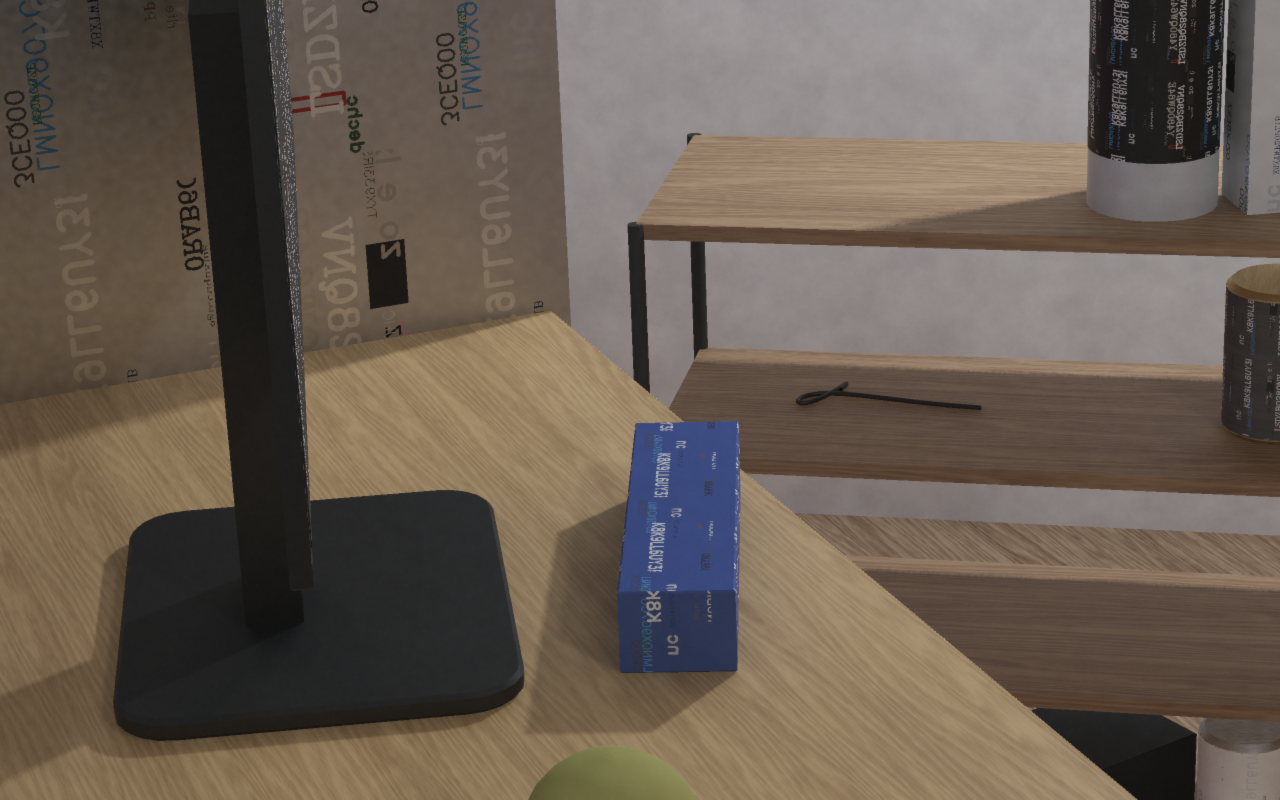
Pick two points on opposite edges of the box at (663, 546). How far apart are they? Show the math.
True size: about 5.1 cm
Edge pixels: (622, 546), (739, 547)
Apparent size = sqrt((739 - 622)^2 + (547 - 546)^2) = 117 px
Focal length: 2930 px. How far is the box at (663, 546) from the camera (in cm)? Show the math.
Distance from the camera = focal length * true size / apparent size = 2930 * 5.1 / 117 = 127.7 cm
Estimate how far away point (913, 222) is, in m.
1.967
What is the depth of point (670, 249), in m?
3.567
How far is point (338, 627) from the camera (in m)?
1.260
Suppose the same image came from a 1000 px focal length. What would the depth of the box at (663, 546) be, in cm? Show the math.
Distance from the camera = focal length * true size / apparent size = 1000 * 5.1 / 117 = 43.6 cm
